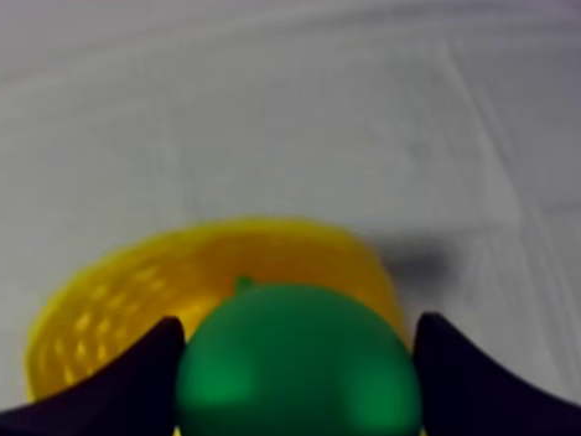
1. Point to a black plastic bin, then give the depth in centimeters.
Not found.
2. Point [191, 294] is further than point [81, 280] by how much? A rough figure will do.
9 cm.
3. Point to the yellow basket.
[124, 305]
